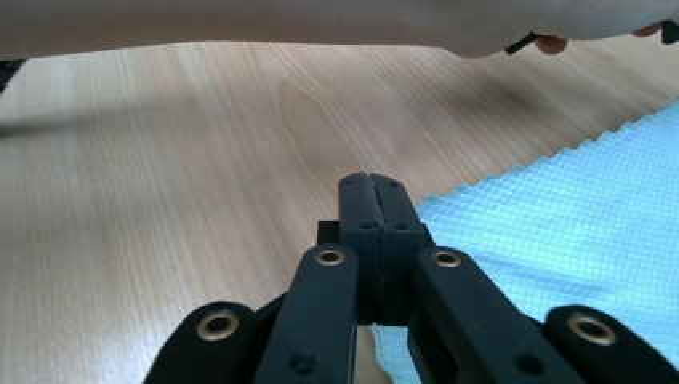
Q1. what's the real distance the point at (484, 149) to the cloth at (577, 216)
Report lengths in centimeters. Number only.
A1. 5.2

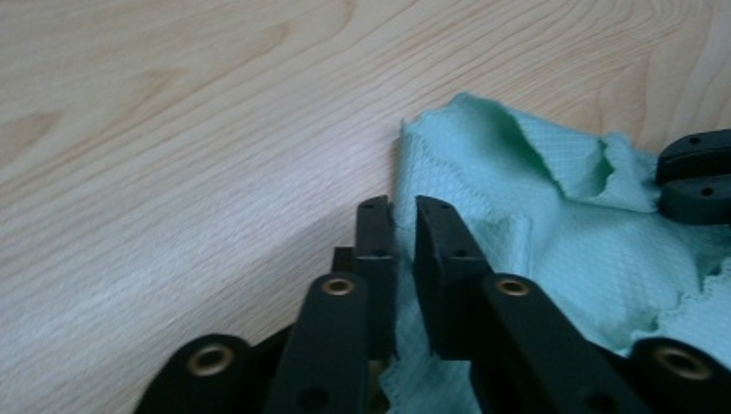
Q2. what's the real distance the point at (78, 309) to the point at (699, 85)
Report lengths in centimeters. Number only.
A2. 27.5

